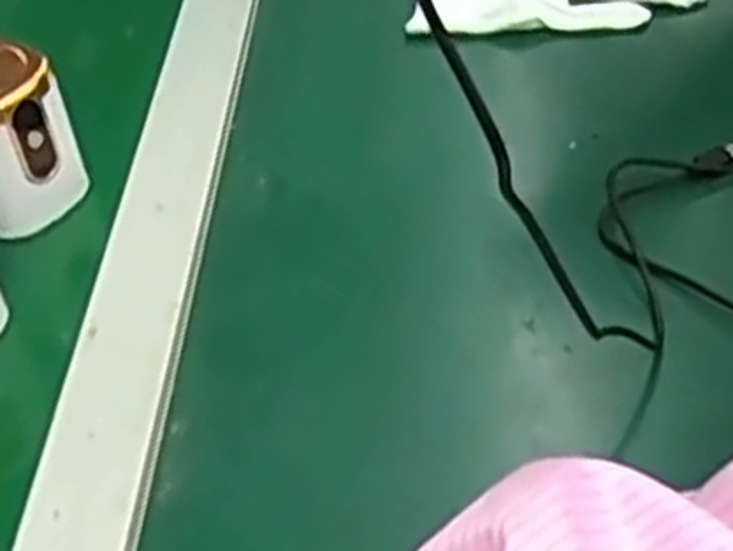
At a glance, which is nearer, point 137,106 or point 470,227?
point 470,227

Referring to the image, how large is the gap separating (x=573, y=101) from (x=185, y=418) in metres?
0.248

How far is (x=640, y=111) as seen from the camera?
0.592 m

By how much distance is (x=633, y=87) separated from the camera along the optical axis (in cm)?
60.2

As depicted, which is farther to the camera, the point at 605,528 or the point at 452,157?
the point at 452,157

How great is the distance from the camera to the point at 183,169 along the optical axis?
578 mm

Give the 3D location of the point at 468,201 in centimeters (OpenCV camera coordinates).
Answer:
(4.8, -3.5, 57.0)

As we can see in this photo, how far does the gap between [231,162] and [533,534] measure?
0.309 m

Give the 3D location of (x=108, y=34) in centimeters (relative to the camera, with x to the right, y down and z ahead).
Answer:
(-14.5, -13.6, 68.7)

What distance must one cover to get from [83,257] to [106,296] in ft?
0.272

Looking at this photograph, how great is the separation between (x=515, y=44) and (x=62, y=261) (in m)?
0.253

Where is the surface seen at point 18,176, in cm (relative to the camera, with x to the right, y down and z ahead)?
(-15.3, -4.4, 54.8)

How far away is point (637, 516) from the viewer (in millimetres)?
342

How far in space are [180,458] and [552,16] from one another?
31.7cm

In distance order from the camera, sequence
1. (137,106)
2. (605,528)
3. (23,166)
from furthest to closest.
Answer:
1. (137,106)
2. (23,166)
3. (605,528)

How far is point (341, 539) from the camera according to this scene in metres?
0.451

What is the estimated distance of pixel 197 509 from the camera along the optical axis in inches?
17.75

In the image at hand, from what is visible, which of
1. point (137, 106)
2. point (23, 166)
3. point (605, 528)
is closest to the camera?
point (605, 528)

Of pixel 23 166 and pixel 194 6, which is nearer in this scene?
pixel 23 166

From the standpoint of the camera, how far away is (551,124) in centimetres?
57.7

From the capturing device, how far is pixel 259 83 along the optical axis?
0.624m

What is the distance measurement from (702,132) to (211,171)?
0.770 feet

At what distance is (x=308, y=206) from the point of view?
570mm
